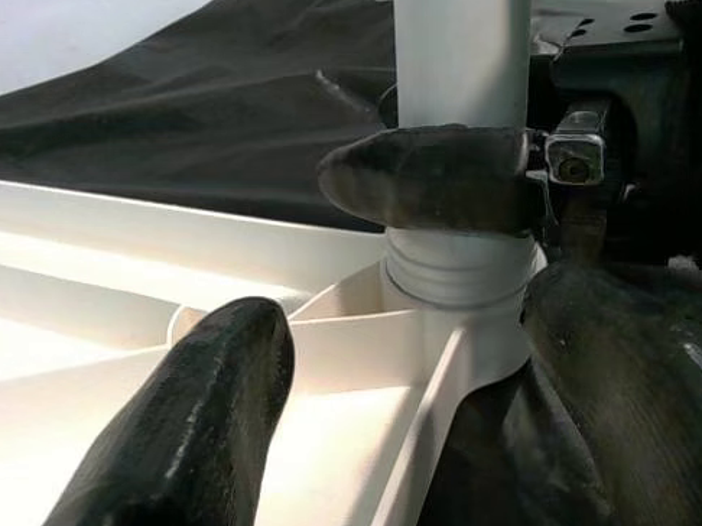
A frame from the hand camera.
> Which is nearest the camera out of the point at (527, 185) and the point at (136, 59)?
Looks like the point at (527, 185).
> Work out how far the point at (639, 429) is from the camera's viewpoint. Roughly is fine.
The depth is 7 cm.
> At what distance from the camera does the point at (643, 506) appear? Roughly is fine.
It's roughly 7 cm from the lens.
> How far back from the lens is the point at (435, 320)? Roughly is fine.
Looks like 19 cm.
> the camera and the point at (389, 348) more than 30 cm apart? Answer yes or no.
no
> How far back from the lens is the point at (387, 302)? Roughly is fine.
I'd estimate 20 cm.
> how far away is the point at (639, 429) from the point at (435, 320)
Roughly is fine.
The distance is about 12 cm.
